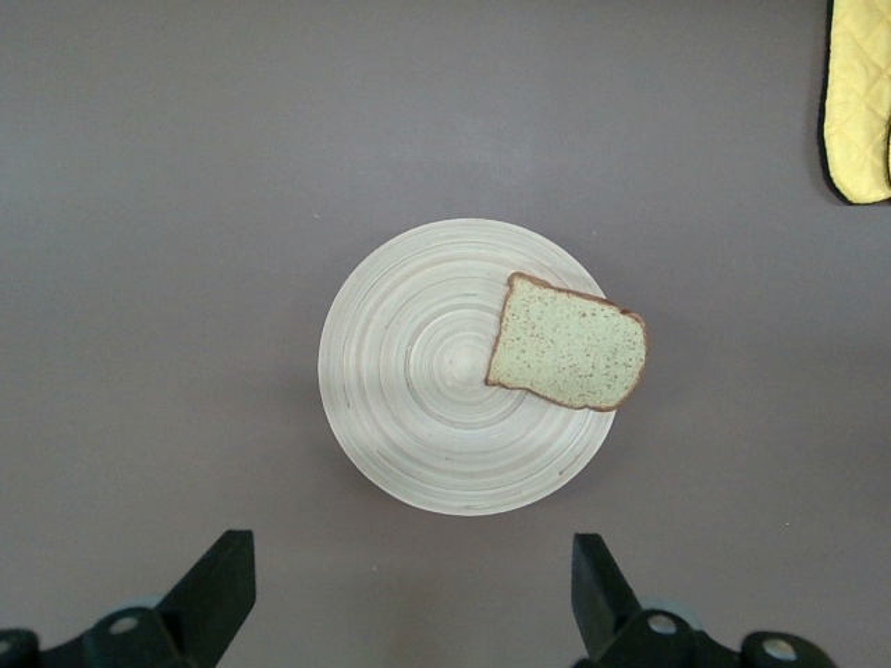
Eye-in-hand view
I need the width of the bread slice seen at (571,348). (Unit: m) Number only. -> 0.138
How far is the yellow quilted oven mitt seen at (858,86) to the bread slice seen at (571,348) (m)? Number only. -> 0.363
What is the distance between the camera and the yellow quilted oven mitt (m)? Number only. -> 0.503
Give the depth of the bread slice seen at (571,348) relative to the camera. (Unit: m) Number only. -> 0.515
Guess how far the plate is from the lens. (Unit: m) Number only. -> 0.565
